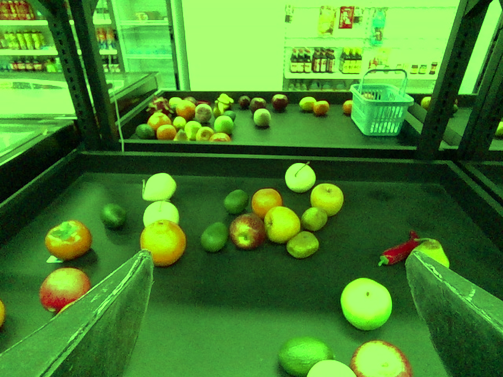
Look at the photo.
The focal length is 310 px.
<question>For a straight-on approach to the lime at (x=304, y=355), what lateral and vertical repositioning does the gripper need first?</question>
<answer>7.0cm right, then 37.3cm down</answer>
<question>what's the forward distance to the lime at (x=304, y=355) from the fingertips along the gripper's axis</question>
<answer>20.3cm</answer>
